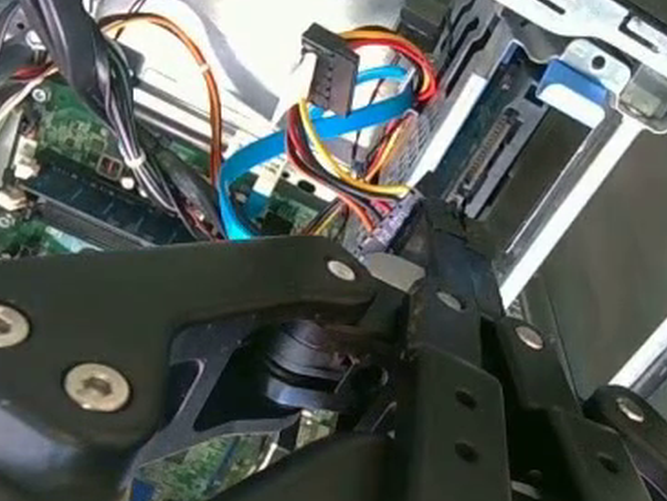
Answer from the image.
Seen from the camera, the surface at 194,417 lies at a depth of 10 centimeters.
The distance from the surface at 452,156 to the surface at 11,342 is 15 centimeters.
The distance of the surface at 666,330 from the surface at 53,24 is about 19 centimeters.
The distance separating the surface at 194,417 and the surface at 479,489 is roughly 4 centimeters.
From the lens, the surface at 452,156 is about 20 centimeters away.
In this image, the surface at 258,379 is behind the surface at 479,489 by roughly 3 centimeters.
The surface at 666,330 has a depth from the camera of 19 centimeters.
